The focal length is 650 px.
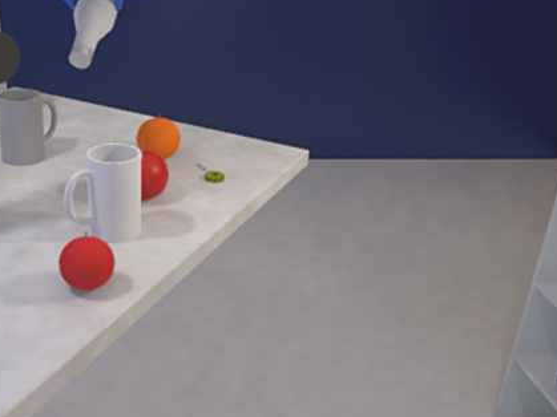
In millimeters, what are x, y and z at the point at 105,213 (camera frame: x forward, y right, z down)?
(808, -218, 6)

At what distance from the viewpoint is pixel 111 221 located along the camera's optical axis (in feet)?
2.667

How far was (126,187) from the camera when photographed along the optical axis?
801 mm

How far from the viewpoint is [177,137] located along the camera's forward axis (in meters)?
1.073

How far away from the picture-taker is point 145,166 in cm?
90.7

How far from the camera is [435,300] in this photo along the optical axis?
8.177ft

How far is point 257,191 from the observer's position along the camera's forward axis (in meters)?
1.012

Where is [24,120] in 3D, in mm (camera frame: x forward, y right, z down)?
(988, -400, -140)

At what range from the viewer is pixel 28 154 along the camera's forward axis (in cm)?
101.5

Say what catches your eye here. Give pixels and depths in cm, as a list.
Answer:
- mug [23,126]: 99.1 cm
- bottle [96,12]: 90.0 cm

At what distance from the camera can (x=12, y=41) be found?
114.2 cm
